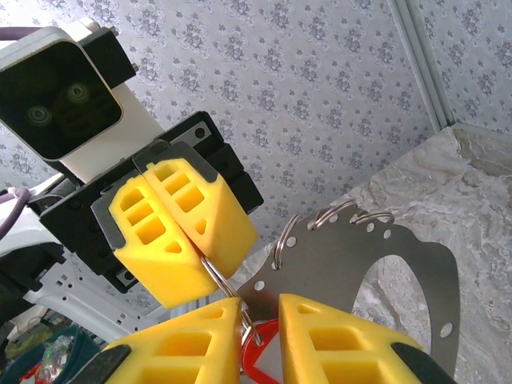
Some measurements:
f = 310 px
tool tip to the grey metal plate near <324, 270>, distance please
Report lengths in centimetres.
4.2 centimetres
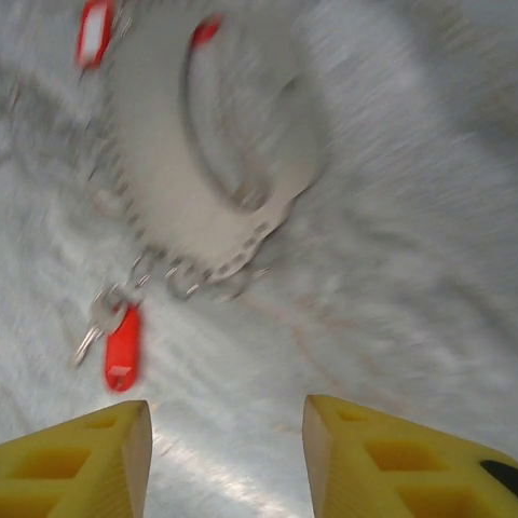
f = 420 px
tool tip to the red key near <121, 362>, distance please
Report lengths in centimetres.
14.8 centimetres
